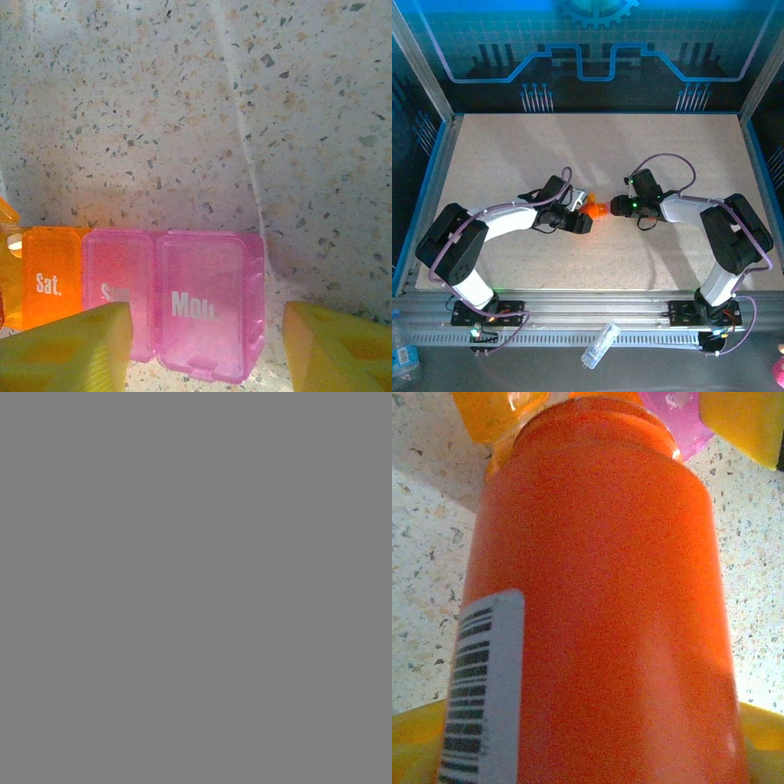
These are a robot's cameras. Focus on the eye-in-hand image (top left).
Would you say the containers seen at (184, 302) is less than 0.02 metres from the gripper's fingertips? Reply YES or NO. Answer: YES
